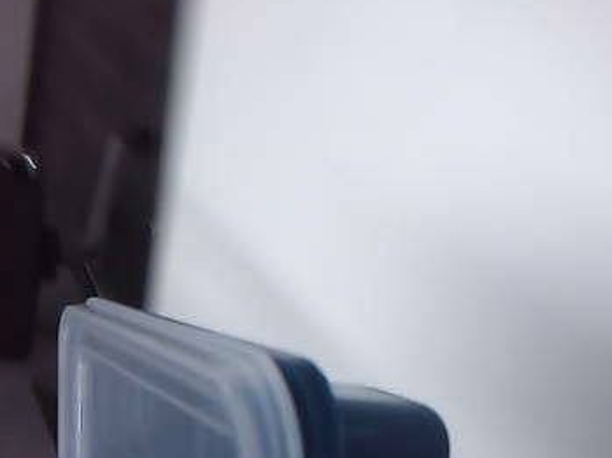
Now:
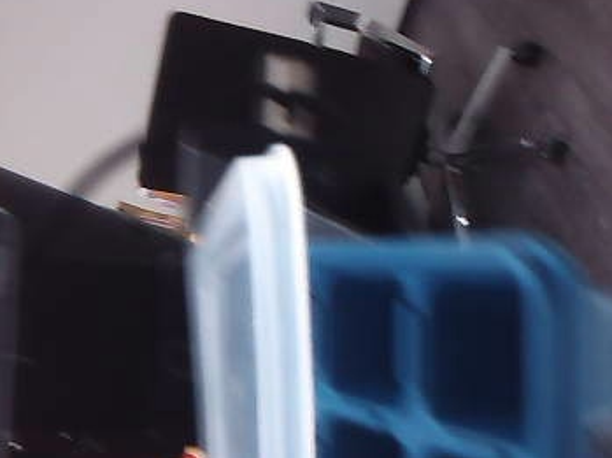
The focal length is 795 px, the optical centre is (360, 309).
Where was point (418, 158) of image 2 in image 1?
[51, 262]
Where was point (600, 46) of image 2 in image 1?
hidden
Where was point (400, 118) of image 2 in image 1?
[12, 222]
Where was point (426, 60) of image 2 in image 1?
[32, 163]
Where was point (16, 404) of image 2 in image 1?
out of view
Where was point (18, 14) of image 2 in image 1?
out of view
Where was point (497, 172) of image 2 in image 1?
[141, 255]
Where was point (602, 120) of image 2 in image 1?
hidden
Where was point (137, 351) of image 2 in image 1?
out of view
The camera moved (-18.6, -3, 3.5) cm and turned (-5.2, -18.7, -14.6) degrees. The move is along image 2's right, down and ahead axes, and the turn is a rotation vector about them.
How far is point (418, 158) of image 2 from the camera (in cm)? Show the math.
Match in image 1: (51, 262)
Lens distortion: small
With the camera's turn undone = (51, 262) rotated by (5.2, 18.7, 14.6) degrees = (349, 154)
Shift in x = 349 - 418 = -69 px
Pixels from centre = 349 - 360 = -11 px
Depth = (focal length · move right - pixels from centre · move ahead) / shift = (795 · (-18.6) - (-11) · 3.5) / (-69) = (-14787 - (-38.5)) / (-69) = -14748.5 / (-69) = 213.7 cm
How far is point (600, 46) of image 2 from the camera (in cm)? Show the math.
Match in image 1: hidden, so can't triangulate
Estimated depth ≈ 195.1 cm
